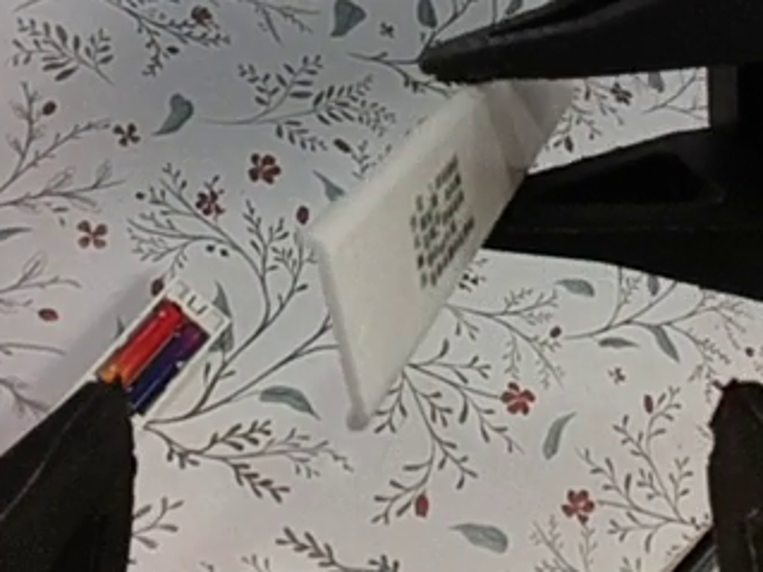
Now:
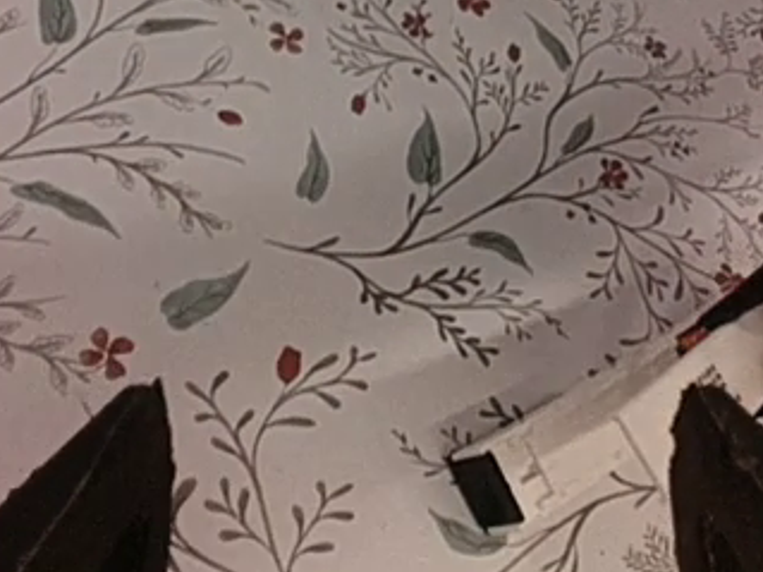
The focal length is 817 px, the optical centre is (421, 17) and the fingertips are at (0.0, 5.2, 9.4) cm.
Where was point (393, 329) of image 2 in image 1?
[196, 480]
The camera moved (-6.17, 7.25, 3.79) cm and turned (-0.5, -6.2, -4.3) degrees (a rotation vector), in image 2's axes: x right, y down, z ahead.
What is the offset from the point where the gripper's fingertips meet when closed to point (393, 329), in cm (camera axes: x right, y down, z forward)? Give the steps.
Match in image 1: (196, 480)
Lens distortion: too large to triangulate
Depth ≈ 24.8 cm
Right of the camera ≈ -0.9 cm
Down from the camera ≈ 9.9 cm
From the fingertips = (right, down, depth) - fingertips = (-0.9, 9.9, 24.8) - (0.0, 5.2, 9.4) = (-0.9, 4.7, 15.4) cm
Between the fingers? no
